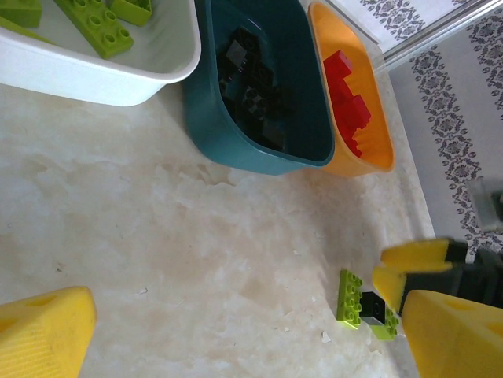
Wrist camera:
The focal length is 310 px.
Input: In this image, should the gripper shift left or right to narrow the gap between itself and the lime green lego at (97, 23)?
Output: Left.
Input: To line up with the white tub at (163, 57), should the gripper sidestep left or right?
Output: Left.
